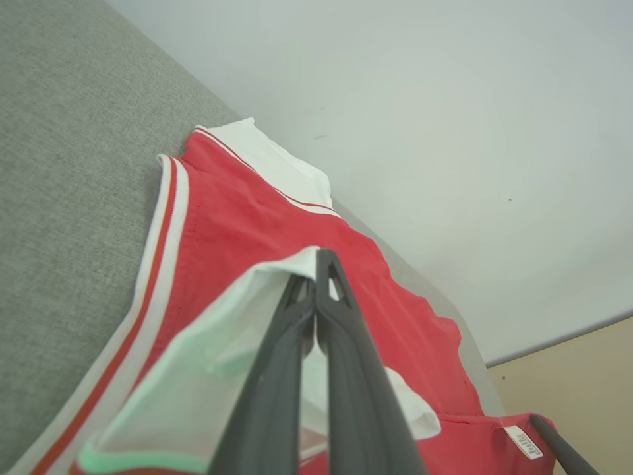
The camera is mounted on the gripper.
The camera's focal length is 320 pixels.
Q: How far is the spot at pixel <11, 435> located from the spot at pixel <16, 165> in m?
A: approx. 0.099 meters
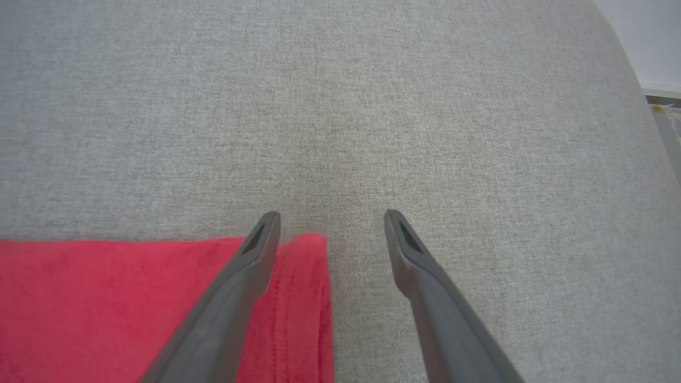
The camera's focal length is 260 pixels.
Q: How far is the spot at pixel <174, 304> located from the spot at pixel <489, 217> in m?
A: approx. 0.153 meters
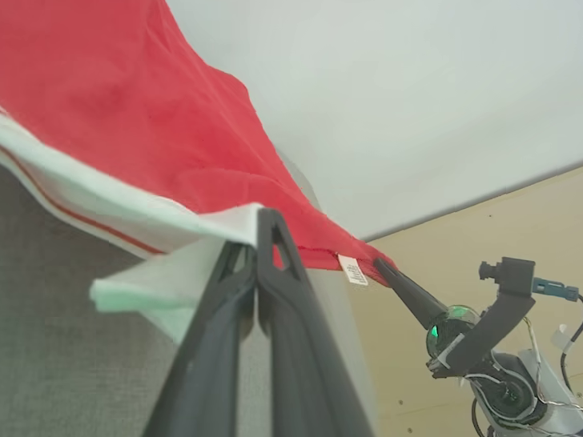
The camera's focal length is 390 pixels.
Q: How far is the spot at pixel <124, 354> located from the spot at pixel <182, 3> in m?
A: approx. 0.486 meters
